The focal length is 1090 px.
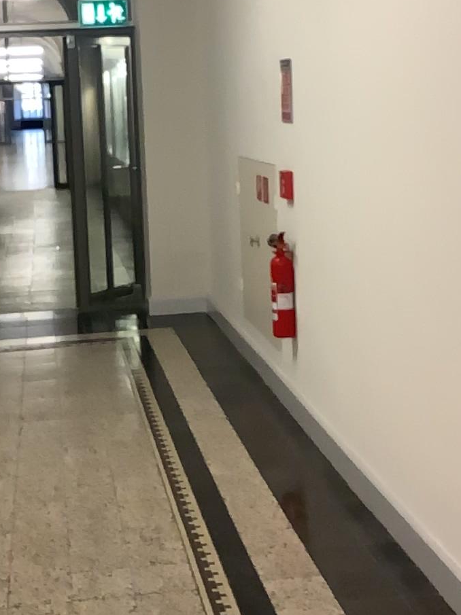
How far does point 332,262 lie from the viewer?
4.57 meters

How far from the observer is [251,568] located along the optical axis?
3.71 m

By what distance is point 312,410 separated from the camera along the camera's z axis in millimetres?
5086

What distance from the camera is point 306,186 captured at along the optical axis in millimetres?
4821

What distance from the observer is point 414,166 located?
353 centimetres

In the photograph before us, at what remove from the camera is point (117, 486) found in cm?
449

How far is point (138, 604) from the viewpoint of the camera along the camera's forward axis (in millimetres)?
3489

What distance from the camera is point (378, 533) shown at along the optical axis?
401 cm

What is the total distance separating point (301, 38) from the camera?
467 centimetres
